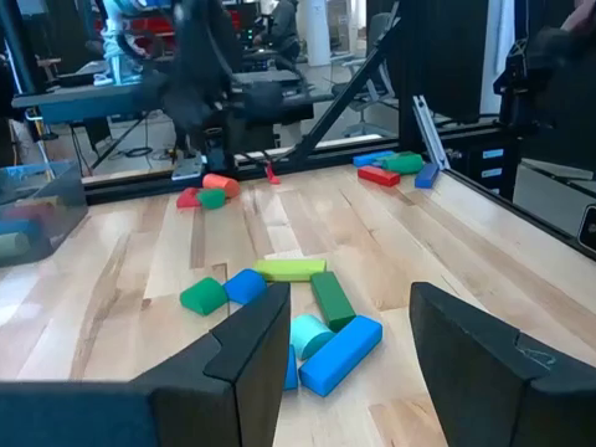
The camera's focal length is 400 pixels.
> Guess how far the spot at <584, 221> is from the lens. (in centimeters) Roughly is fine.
39 cm
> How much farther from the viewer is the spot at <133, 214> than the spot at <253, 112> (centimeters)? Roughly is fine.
12 cm
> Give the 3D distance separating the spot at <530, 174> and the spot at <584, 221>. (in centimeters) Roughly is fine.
301 cm
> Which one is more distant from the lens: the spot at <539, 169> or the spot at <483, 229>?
the spot at <539, 169>
